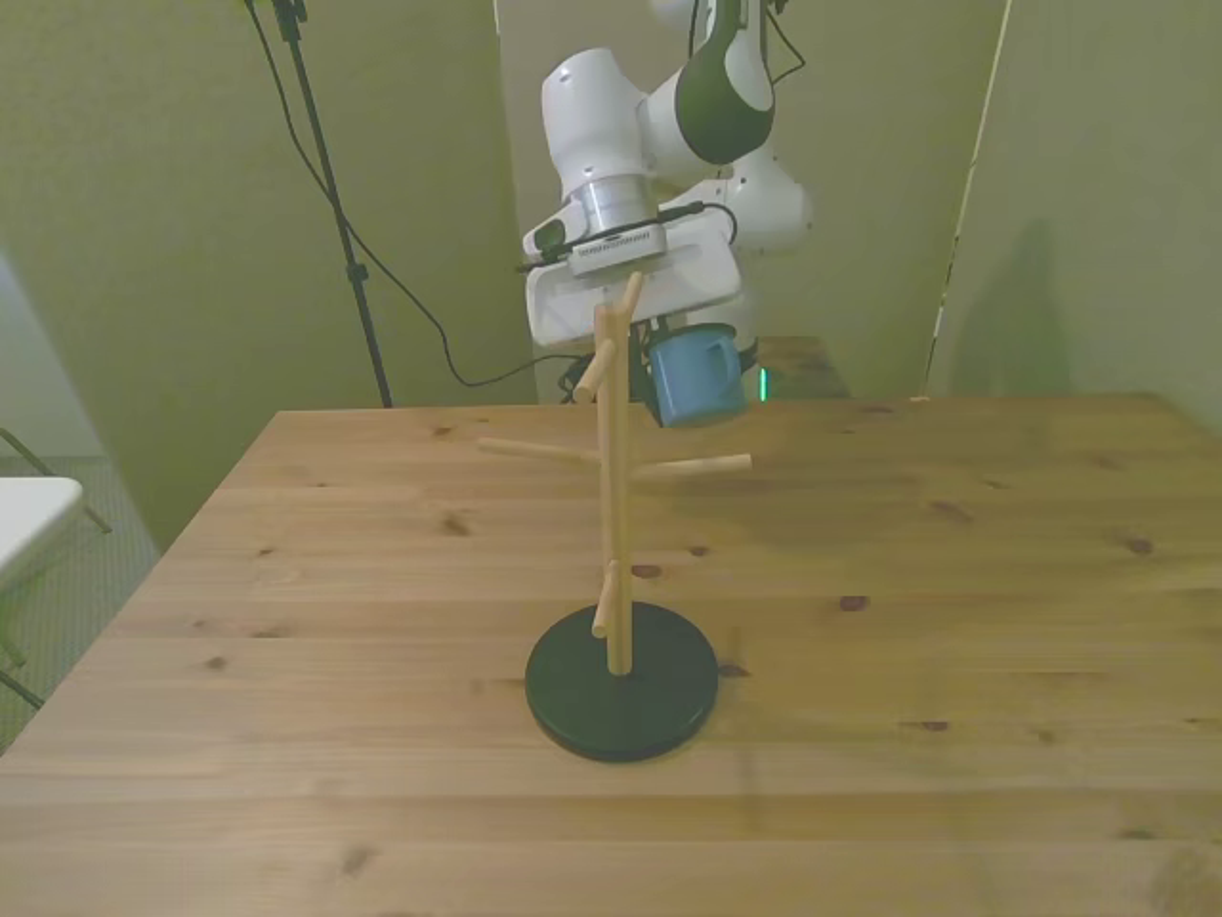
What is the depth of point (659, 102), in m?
0.699
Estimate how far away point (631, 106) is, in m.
0.686
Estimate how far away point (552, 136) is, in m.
0.688
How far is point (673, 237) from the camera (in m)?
0.682
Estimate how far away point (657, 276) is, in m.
0.685
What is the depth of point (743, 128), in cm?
66.9
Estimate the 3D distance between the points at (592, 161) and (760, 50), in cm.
20.8
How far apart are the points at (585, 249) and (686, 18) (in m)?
0.316
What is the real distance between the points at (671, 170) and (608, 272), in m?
0.124
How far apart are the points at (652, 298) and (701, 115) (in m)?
0.165
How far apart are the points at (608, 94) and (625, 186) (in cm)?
8.4
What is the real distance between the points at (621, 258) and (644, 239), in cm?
2.7
